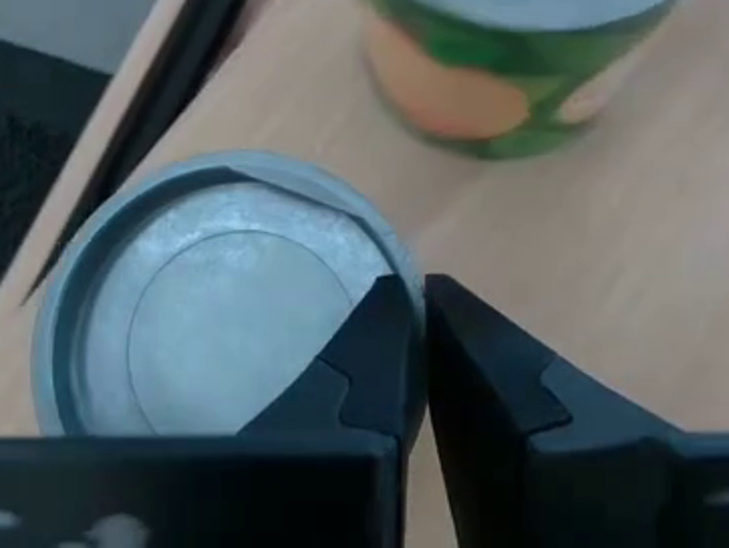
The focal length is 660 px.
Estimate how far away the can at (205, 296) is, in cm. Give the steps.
Real size ≈ 6.2 cm
Edge pixels: (35, 392), (372, 203)
Size in the image = √((372 - 35)² + (392 - 203)²) = 386 px
Depth = focal length × real size / size in the image = 660 × 6.2 / 386 = 10.6 cm
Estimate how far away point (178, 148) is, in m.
0.153
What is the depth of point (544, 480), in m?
0.054
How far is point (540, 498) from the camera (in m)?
0.056
